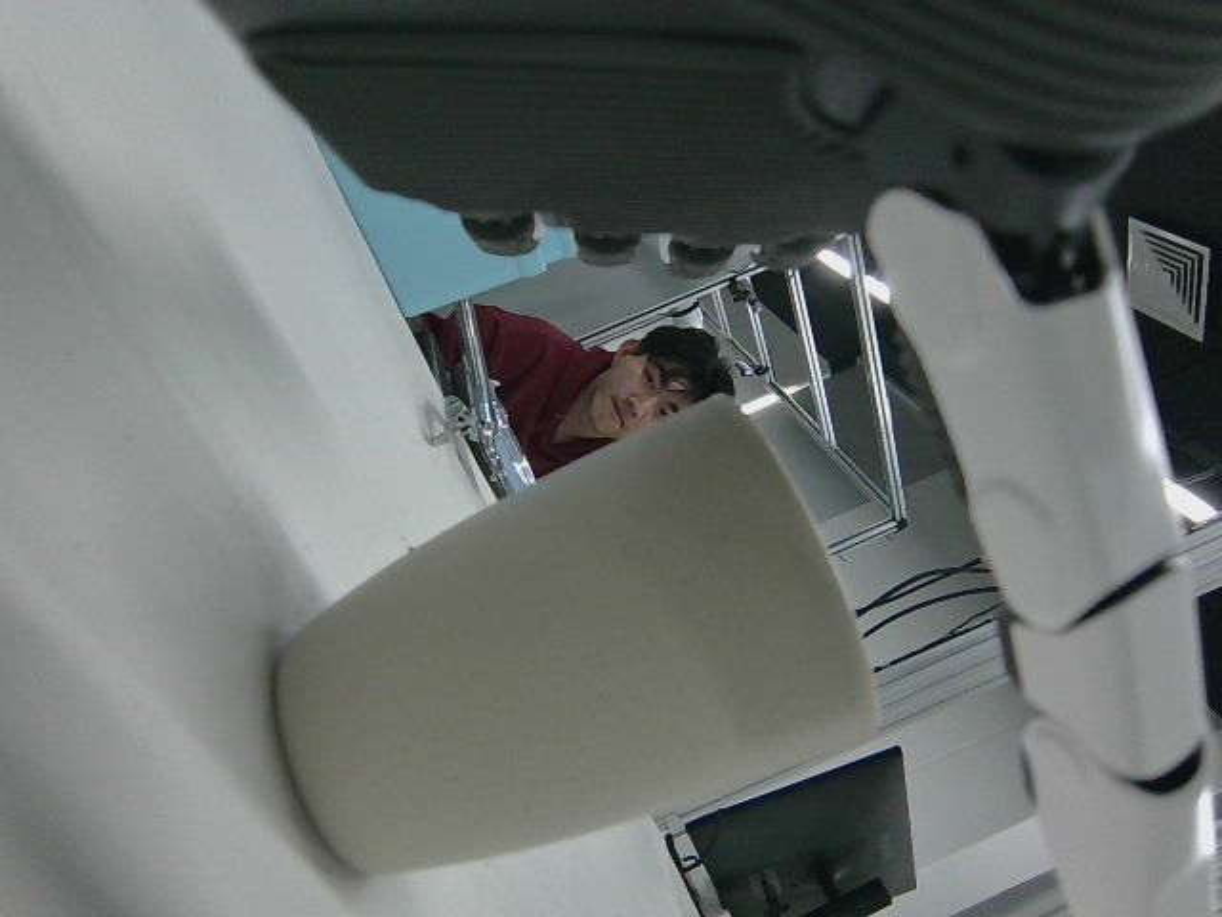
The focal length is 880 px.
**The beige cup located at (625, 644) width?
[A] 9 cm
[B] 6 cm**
B

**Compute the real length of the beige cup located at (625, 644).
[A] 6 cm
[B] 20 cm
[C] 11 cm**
C

